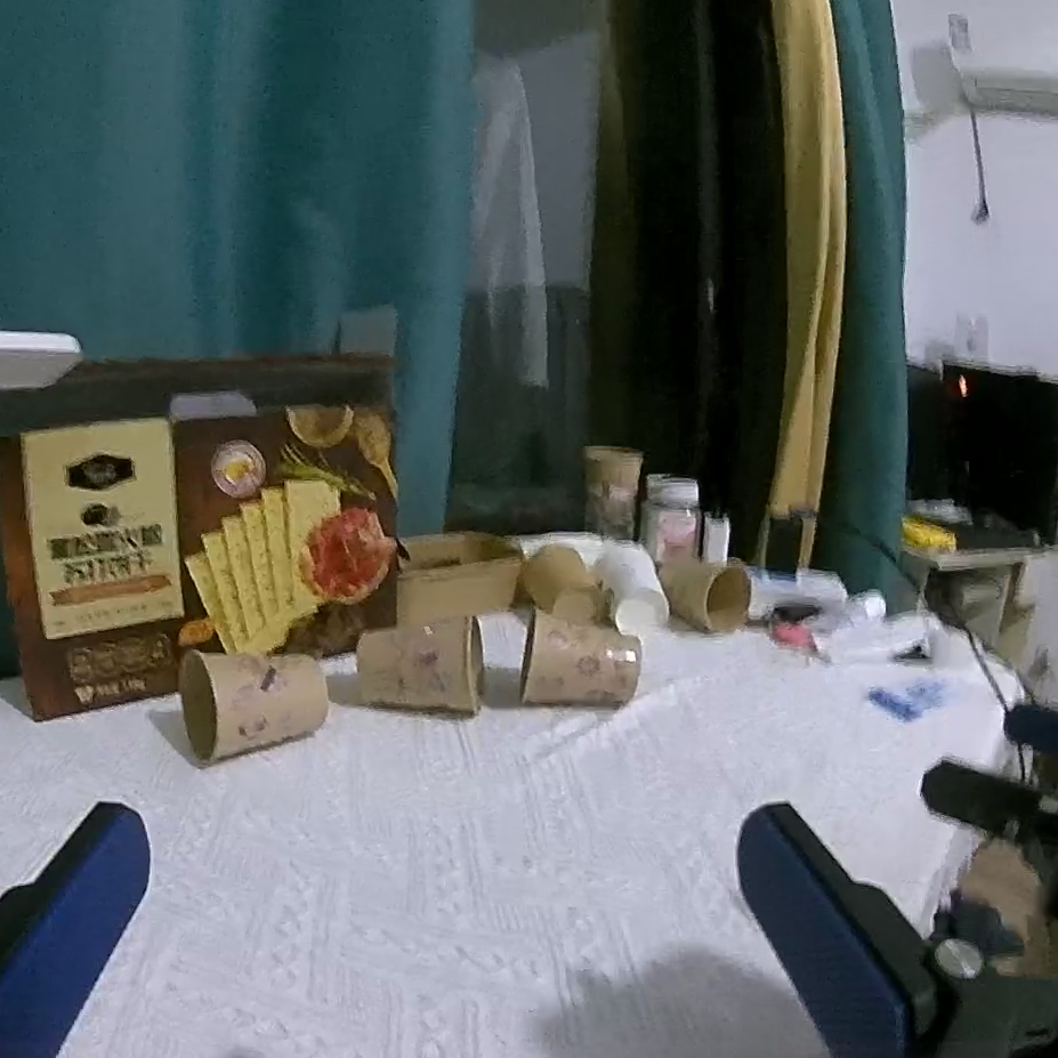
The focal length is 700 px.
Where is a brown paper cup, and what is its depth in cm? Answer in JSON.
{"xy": [242, 704], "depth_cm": 42.4}
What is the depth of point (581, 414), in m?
1.471
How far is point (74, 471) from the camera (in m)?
0.440
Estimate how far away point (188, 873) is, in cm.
33.2
